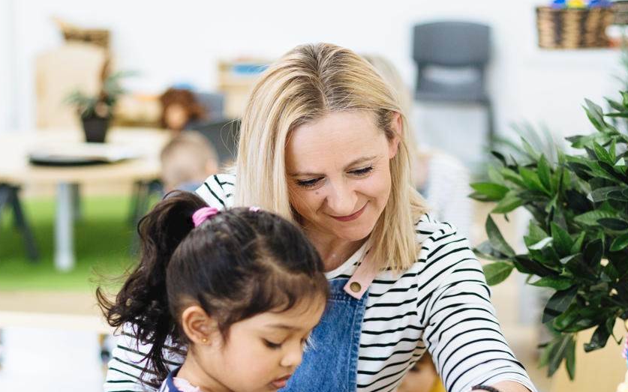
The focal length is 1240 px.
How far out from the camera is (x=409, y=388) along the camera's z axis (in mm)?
2824

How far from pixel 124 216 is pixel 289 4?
7.46 ft

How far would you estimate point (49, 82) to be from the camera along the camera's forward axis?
8100 millimetres

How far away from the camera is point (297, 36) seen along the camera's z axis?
29.0 ft

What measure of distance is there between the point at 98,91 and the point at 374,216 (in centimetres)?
640

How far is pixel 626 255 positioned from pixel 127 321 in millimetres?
758

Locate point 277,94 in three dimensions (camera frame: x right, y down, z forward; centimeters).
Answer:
(-5, -13, 165)

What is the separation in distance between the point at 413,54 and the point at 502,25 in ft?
2.12

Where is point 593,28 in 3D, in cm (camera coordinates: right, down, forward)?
(88, -53, 395)

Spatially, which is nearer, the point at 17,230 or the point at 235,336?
the point at 235,336

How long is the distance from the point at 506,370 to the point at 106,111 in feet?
16.0

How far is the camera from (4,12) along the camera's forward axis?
9.19 metres

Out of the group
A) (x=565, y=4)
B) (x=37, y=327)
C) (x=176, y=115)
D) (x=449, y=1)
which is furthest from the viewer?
(x=449, y=1)

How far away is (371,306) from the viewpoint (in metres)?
1.80

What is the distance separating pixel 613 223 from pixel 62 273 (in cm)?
456

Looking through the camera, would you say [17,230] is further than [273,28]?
No

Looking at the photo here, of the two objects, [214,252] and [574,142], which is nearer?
[214,252]

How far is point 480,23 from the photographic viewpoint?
8412mm

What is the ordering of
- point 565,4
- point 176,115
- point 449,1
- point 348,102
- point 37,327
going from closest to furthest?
point 348,102 → point 37,327 → point 565,4 → point 176,115 → point 449,1

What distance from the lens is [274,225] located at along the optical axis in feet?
4.55

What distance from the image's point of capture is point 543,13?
157 inches

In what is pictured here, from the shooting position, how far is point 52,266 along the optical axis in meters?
6.15

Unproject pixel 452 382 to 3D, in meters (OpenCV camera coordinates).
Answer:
(0.19, 0.25, 1.67)
